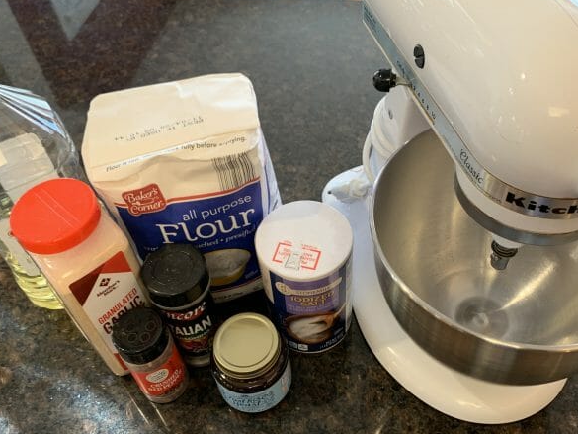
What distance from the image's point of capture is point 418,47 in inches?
18.7

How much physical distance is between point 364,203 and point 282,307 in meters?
0.20

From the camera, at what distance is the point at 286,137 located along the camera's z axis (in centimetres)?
88

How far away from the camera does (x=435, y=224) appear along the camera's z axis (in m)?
0.71

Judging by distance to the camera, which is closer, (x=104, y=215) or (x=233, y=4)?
(x=104, y=215)

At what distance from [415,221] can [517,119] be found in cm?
33

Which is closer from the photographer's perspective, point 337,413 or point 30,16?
point 337,413

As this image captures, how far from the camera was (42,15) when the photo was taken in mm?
1080

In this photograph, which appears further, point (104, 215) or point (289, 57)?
point (289, 57)

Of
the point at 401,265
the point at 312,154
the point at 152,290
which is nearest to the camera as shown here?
the point at 152,290

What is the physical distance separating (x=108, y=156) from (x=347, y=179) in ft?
1.07

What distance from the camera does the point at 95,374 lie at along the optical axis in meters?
0.66

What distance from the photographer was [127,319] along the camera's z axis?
560 millimetres

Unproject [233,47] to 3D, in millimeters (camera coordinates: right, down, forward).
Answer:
(-92, -280, 1010)

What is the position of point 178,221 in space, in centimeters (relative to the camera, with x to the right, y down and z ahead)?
(-11, 0, 59)

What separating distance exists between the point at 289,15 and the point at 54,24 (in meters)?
0.41

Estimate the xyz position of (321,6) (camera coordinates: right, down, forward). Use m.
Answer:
(0.06, -0.37, 1.05)

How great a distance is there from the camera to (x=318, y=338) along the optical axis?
633 millimetres

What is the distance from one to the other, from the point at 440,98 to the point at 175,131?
25 cm

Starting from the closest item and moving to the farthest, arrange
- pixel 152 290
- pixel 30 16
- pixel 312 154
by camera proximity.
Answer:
pixel 152 290, pixel 312 154, pixel 30 16

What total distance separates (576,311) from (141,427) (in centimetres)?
47

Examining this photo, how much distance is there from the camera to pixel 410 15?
0.48 m

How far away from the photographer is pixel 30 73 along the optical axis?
39.0 inches
